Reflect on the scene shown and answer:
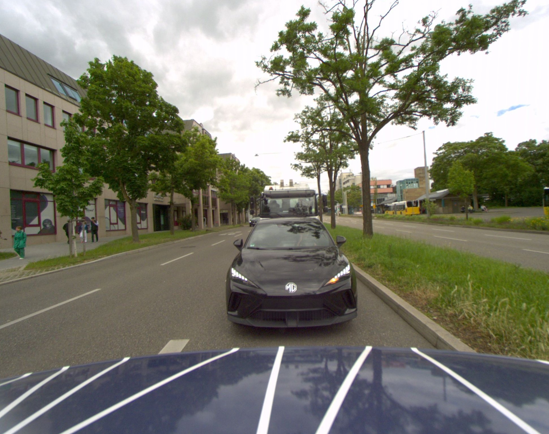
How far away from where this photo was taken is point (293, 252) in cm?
449

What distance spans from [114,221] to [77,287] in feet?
70.2

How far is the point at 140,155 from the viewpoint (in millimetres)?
16541

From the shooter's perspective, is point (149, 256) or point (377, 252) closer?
point (377, 252)

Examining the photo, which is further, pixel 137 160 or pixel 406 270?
pixel 137 160

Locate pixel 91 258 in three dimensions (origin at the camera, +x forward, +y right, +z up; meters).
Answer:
(11.39, -7.88, -1.77)

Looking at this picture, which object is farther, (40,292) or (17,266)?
(17,266)

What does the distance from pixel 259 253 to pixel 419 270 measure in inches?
155

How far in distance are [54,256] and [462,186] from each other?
29.8 metres

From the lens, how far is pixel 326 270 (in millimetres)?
3422

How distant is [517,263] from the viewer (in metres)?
7.40

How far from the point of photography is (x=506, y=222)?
18.1 metres

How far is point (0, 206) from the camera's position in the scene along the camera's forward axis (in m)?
15.9

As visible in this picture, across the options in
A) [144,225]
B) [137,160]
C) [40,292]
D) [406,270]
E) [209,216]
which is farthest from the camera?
[209,216]

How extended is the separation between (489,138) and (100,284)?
50695 millimetres

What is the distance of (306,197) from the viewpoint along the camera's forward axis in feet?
30.4

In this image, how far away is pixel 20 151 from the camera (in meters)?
17.5

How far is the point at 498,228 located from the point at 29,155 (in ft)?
117

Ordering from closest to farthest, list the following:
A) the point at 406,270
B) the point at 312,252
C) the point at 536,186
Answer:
the point at 312,252
the point at 406,270
the point at 536,186

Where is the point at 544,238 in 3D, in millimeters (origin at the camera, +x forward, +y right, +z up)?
(13303, 14367, -1128)

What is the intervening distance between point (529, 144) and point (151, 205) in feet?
241

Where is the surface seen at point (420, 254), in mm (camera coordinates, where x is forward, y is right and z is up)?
(6501, 3749, -961)

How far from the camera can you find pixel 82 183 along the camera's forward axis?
1164 centimetres
